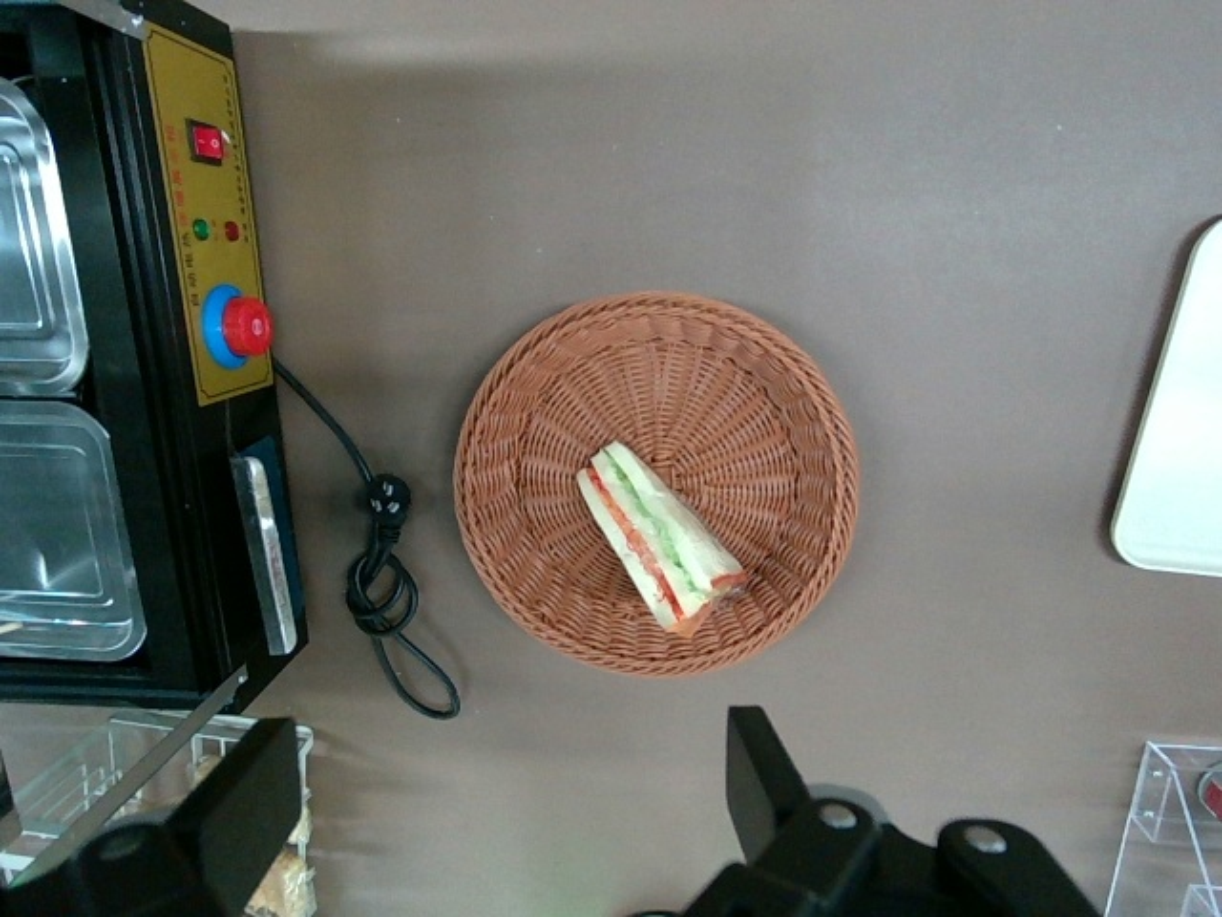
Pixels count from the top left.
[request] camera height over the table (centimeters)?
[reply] approx. 57 centimetres
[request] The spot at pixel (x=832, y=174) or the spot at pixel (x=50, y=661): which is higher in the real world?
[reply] the spot at pixel (x=50, y=661)
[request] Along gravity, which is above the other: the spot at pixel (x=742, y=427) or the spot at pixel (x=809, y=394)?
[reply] the spot at pixel (x=809, y=394)
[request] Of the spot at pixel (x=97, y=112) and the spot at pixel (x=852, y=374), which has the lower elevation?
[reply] the spot at pixel (x=852, y=374)
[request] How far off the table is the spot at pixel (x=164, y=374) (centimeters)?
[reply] approx. 13 centimetres
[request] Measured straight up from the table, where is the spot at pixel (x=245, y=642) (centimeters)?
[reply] approx. 11 centimetres
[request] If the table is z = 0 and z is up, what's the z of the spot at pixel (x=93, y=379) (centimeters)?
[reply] approx. 12 centimetres
